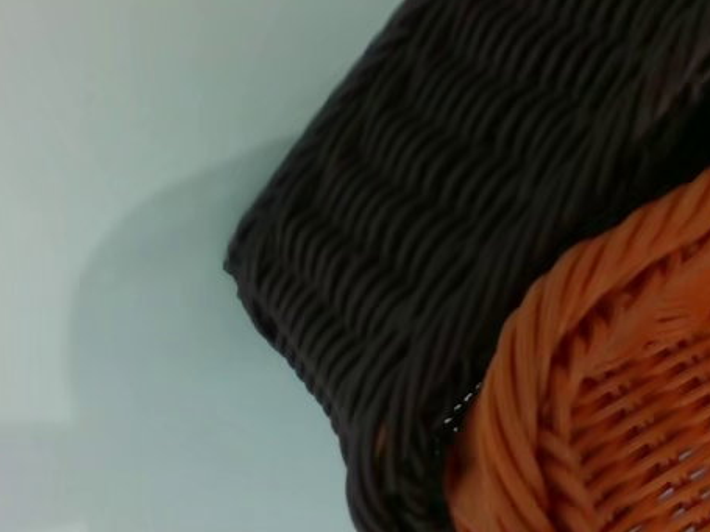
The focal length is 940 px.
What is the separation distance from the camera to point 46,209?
8.32 inches

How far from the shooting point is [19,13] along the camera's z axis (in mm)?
187

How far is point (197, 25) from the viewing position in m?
0.214

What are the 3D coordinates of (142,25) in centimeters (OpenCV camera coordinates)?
(-4.5, -5.1, 20.5)

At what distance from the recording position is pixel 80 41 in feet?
0.650

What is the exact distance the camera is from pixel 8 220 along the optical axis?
8.14 inches

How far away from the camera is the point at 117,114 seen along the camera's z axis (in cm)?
21.2

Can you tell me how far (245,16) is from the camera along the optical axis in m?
0.221

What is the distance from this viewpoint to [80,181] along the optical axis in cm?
21.4

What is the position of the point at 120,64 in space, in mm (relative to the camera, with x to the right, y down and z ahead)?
(-50, -43, 207)

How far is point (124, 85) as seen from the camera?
20.9 centimetres
